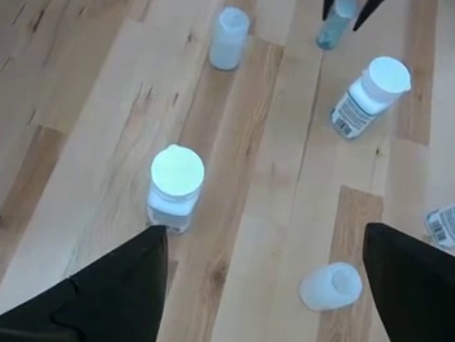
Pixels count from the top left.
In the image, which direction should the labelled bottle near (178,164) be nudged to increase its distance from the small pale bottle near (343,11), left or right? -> left
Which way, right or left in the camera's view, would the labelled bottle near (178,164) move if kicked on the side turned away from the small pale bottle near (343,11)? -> right
